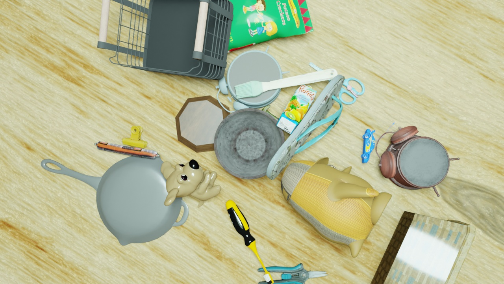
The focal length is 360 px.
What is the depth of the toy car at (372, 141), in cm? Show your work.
Endpoints: (393, 122), (363, 163)
Physical size ≈ 10.8 cm
Apparent size = √((393 − 363)² + (163 − 122)²) = 51 px
Depth = focal length × physical size ÷ apparent size = 360 × 10.8 ÷ 51 = 76.2 cm
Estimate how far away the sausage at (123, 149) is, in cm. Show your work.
Endpoints: (95, 145), (159, 155)
Physical size ≈ 14.4 cm
Apparent size = √((159 − 95)² + (155 − 145)²) = 65 px
Depth = focal length × physical size ÷ apparent size = 360 × 14.4 ÷ 65 = 79.8 cm
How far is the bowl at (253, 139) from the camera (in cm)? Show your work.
Endpoints: (214, 141), (284, 141)
Physical size ≈ 15.0 cm
Apparent size = 284 − 214 = 70 px
Depth = focal length × physical size ÷ apparent size = 360 × 15.0 ÷ 70 = 77.1 cm
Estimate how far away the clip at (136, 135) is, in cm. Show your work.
Endpoints: (122, 142), (147, 142)
Physical size ≈ 5.5 cm
Apparent size = 147 − 122 = 25 px
Depth = focal length × physical size ÷ apparent size = 360 × 5.5 ÷ 25 = 79.2 cm
